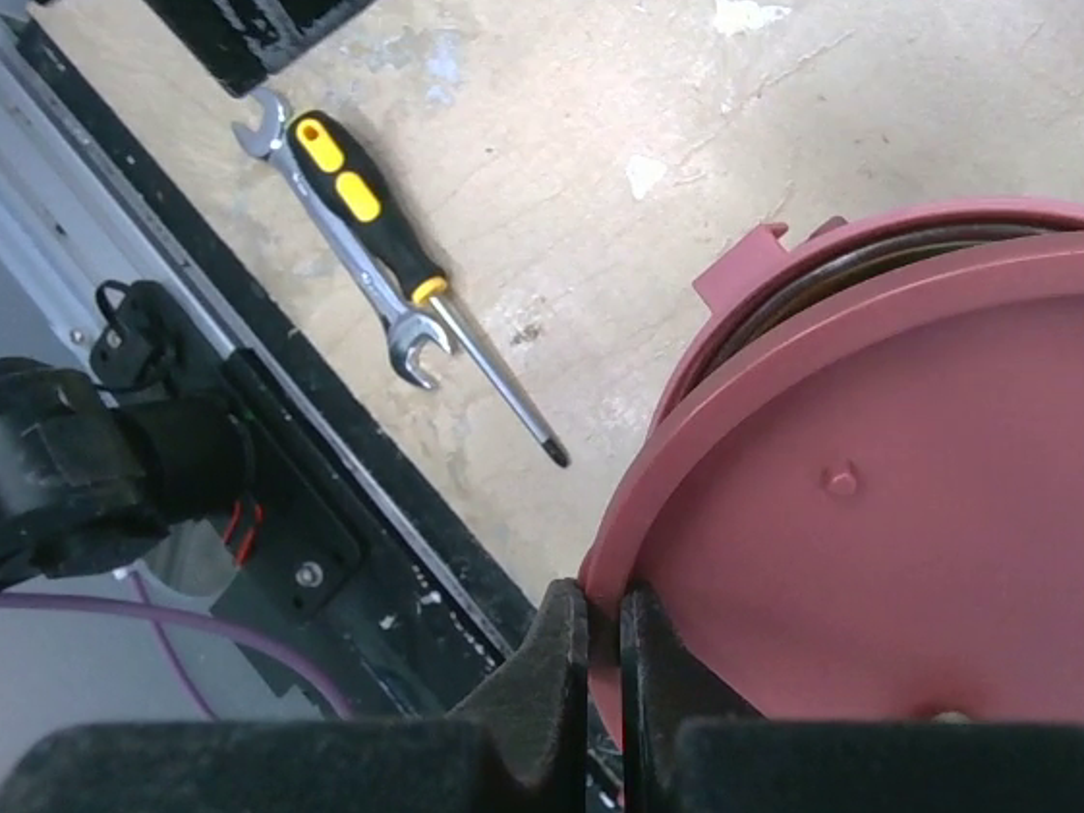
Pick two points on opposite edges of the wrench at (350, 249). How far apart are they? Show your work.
Physical size ≈ 14.1 cm
Edges: (261, 118), (420, 351)
Size in pixels = sqrt((420 - 261)^2 + (351 - 118)^2) = 282 px
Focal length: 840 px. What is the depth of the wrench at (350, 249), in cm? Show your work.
Depth = focal length * physical size / size in pixels = 840 * 14.1 / 282 = 42.0 cm
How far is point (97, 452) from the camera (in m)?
0.34
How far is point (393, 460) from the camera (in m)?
0.42
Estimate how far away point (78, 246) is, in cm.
47.5
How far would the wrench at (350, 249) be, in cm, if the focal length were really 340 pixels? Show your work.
Depth = focal length * physical size / size in pixels = 340 * 14.1 / 282 = 17.0 cm
